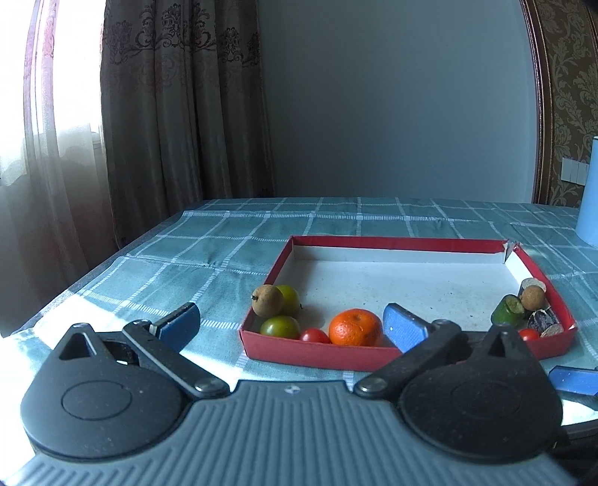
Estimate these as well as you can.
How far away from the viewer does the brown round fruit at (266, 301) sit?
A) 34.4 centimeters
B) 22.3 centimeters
B
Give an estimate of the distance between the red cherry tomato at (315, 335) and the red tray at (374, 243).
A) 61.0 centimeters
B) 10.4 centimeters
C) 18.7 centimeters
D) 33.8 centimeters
C
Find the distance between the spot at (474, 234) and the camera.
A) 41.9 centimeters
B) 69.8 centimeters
A
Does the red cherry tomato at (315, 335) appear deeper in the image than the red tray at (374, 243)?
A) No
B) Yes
A
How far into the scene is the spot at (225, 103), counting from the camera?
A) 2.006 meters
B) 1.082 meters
B
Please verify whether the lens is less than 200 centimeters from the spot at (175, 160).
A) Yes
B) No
A
